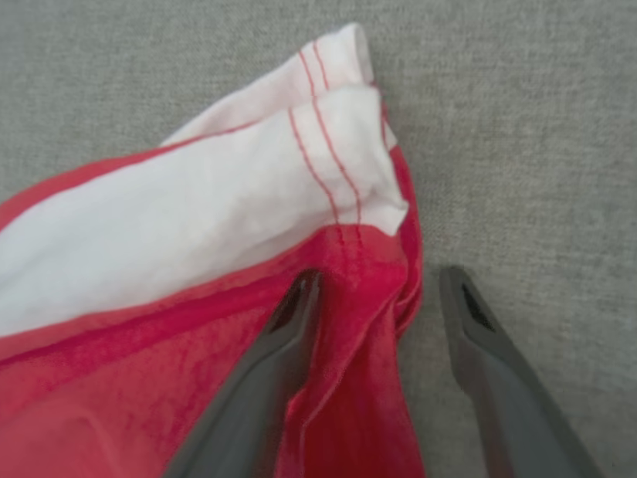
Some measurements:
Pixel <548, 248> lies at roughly 8 cm from the camera.
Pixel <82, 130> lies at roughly 15 cm from the camera.
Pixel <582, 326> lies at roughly 8 cm from the camera.
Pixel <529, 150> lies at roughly 8 cm from the camera.
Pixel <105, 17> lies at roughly 15 cm from the camera.
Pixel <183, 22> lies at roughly 13 cm from the camera.
